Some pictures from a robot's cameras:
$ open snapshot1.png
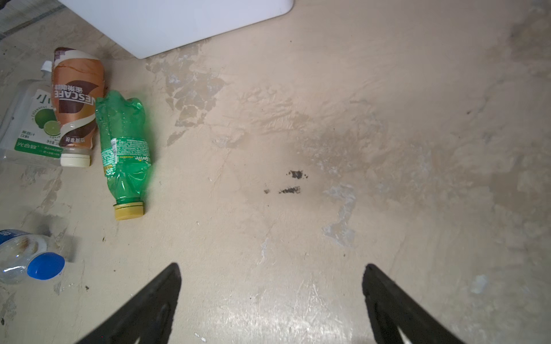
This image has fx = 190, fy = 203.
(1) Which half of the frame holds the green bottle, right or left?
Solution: left
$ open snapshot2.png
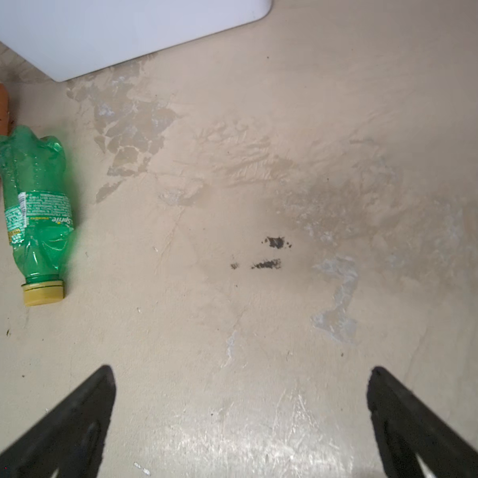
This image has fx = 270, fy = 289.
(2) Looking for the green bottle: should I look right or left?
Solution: left
